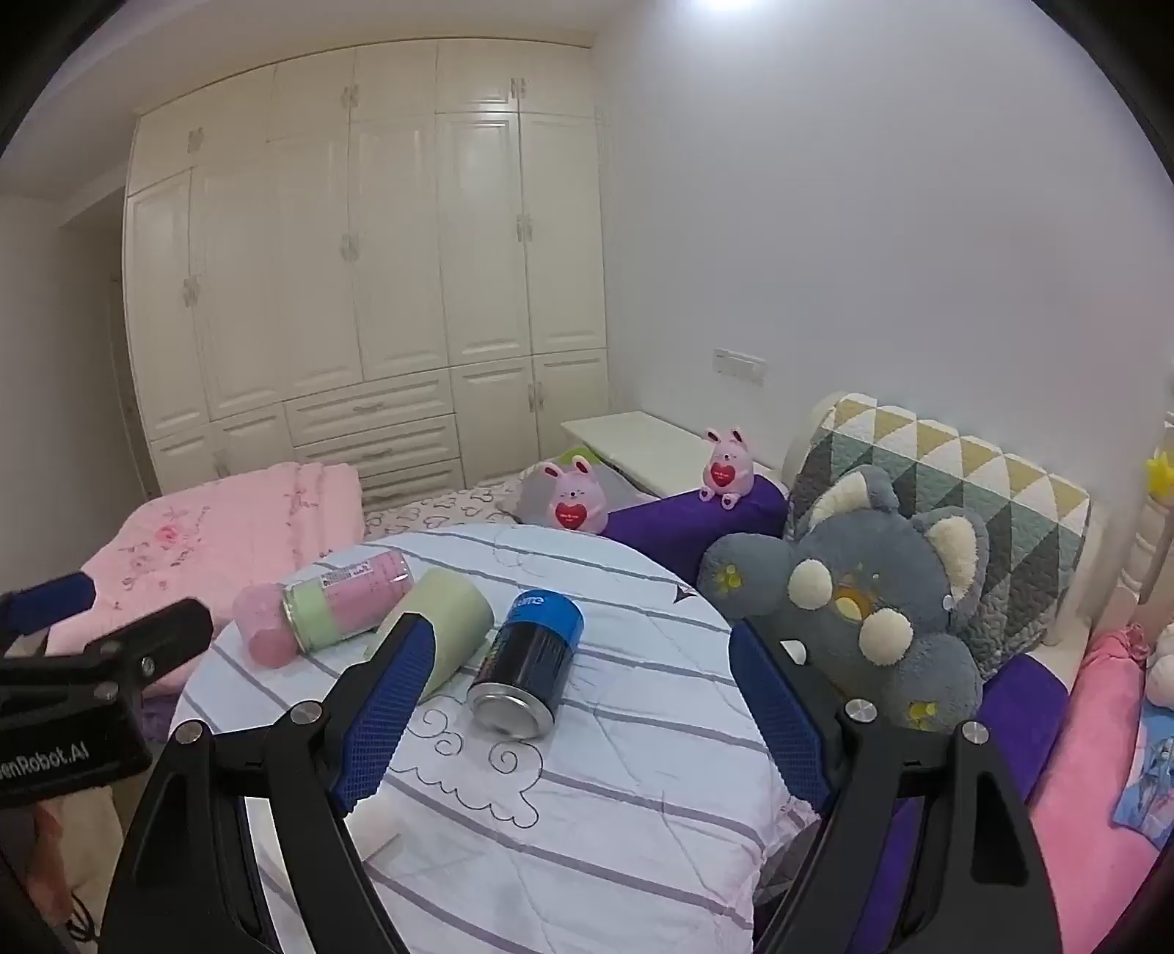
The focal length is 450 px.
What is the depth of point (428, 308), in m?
1.774
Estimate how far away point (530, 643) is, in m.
0.311
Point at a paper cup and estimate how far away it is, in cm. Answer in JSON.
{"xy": [375, 834], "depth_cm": 21.6}
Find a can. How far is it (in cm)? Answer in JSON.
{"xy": [527, 676], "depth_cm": 28.7}
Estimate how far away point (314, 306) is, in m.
1.563
